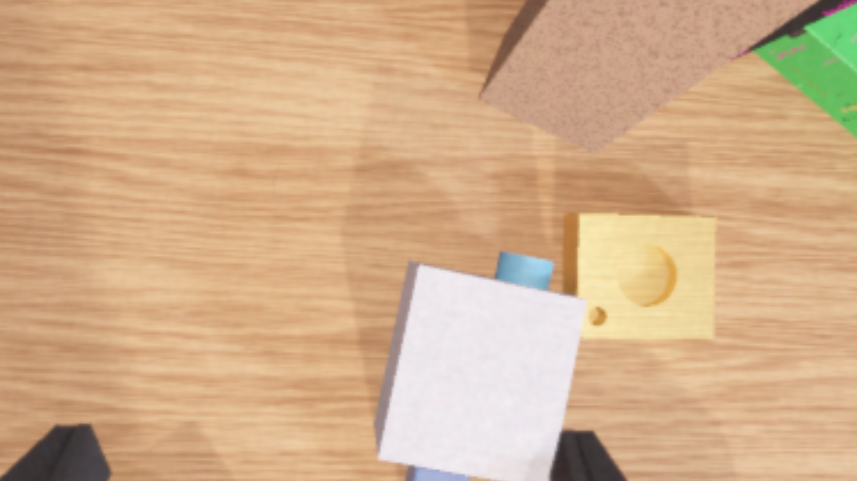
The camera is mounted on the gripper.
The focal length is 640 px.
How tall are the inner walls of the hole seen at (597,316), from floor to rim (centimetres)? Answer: 1.1 cm
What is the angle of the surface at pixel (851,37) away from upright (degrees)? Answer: 90 degrees
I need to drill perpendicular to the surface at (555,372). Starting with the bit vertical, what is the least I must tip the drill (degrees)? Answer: 0 degrees
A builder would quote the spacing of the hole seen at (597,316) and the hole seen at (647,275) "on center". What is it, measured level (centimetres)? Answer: 3.0 cm
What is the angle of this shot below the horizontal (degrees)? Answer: 83 degrees
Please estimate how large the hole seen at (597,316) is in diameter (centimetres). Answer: 0.9 cm
